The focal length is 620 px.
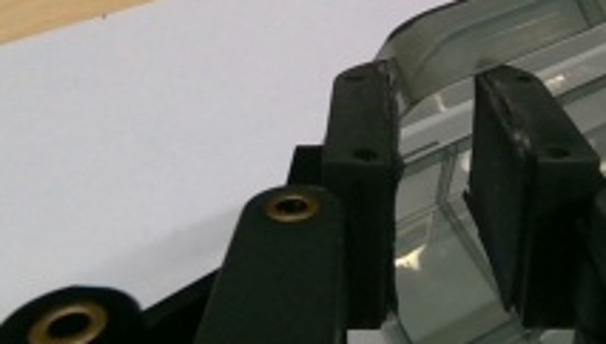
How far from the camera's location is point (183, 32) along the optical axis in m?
0.318

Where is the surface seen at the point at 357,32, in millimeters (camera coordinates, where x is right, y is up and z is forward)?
(28, 71, 309)

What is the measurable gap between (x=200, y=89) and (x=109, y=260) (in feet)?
0.288

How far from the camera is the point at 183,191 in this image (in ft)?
0.883

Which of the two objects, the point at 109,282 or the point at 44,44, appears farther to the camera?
the point at 44,44

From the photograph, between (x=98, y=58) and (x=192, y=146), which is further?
(x=98, y=58)

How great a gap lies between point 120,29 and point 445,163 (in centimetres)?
18.2

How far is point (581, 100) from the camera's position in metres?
0.247

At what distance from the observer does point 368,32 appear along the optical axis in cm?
30.8

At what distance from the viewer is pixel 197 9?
326 millimetres

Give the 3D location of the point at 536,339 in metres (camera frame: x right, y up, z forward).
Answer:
(0.085, -0.061, 0.221)

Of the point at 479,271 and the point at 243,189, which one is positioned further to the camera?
the point at 243,189

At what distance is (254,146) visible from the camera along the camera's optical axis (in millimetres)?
278

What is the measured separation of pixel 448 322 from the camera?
22.9 centimetres

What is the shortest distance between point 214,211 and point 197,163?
0.084 ft

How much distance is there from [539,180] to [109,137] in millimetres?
238

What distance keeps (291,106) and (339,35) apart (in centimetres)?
5.0

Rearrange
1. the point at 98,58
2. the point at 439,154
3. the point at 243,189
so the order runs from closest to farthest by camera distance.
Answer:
the point at 439,154
the point at 243,189
the point at 98,58

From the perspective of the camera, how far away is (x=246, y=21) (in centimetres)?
31.9

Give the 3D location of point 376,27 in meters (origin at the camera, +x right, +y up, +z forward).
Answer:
(0.038, 0.074, 0.310)

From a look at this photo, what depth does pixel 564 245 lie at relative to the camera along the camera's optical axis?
8.1 cm

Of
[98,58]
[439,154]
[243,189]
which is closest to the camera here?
[439,154]

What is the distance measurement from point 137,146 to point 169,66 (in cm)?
4.6
